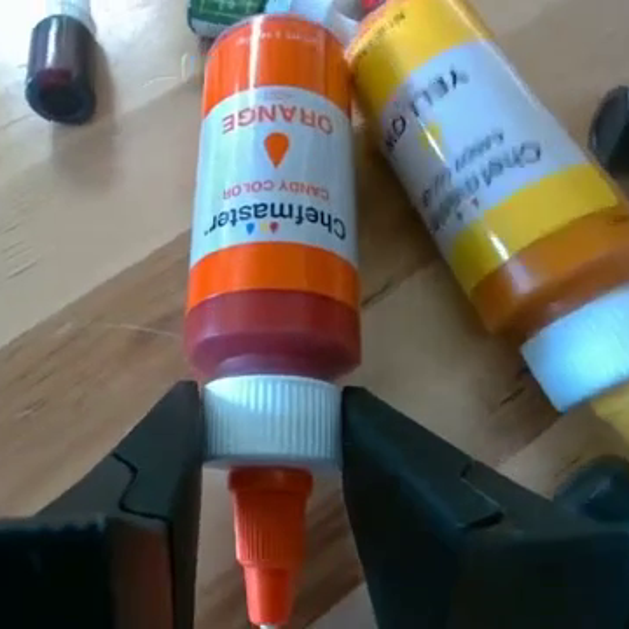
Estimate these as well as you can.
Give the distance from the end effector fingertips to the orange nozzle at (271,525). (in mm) Distance is 22 mm.
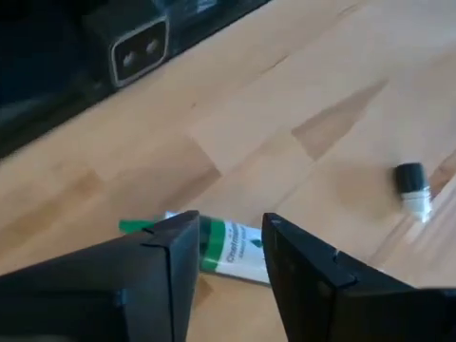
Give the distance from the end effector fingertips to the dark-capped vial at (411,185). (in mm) Distance is 206 mm.
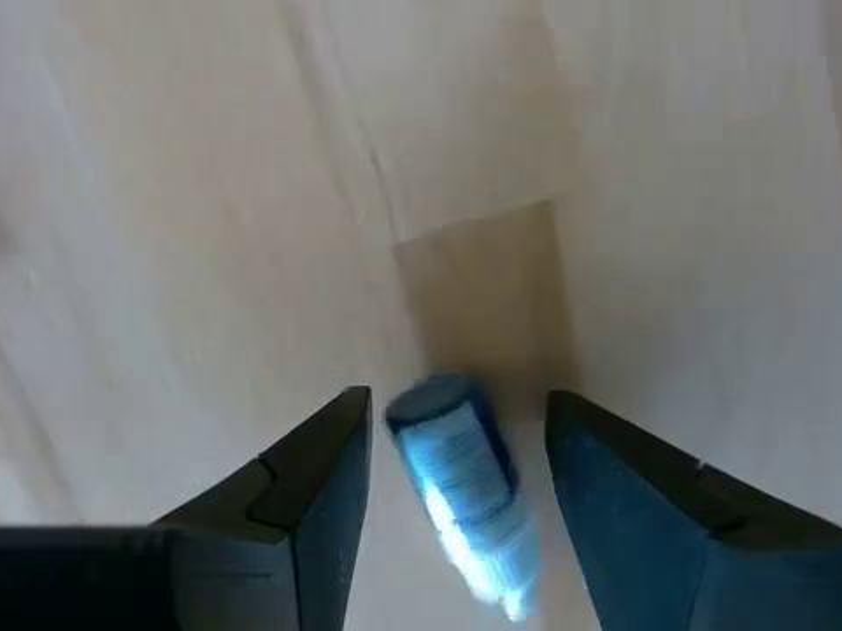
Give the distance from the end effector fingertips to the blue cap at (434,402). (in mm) Distance is 10 mm.
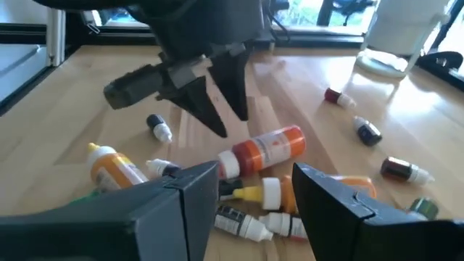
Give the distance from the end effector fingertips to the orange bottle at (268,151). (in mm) Distance is 131 mm.
